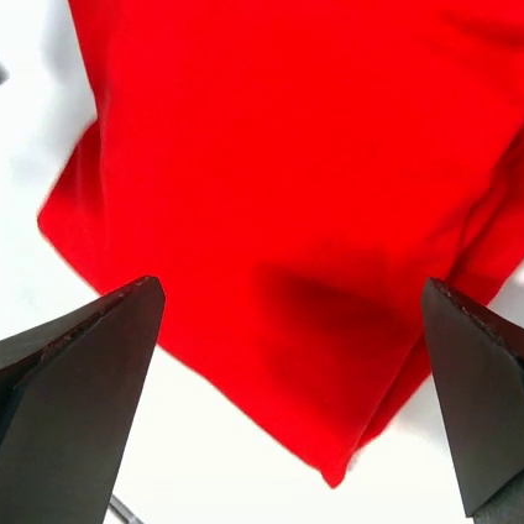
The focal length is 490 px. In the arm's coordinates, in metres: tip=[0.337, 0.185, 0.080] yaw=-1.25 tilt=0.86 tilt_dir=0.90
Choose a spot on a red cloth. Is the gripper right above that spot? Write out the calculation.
Red cloth: at (349, 116)
Going straight down, the gripper lands at: (351, 261)
Gap right in the picture ≈ -0.002 m
Gap up in the picture ≈ 0.052 m
Picture right, in the arm's axes = (cos(yaw), sin(yaw)) = (cos(-1.25), sin(-1.25)) = (0.315, -0.949)
Picture up, in the arm's axes = (-sin(yaw), cos(yaw)) = (0.949, 0.315)
Move = gap right × picture right + gap up × picture up = -0.002 × (0.315, -0.949) + 0.052 × (0.949, 0.315) = (0.049, 0.018) m
Goal = tip + move = (0.337, 0.185) + (0.049, 0.018) = (0.386, 0.203) m
Length of the move = √(0.049² + 0.018²) = 0.052 m
Lined up (within 0.02 m)? 0.052 ≥ 0.02, so no
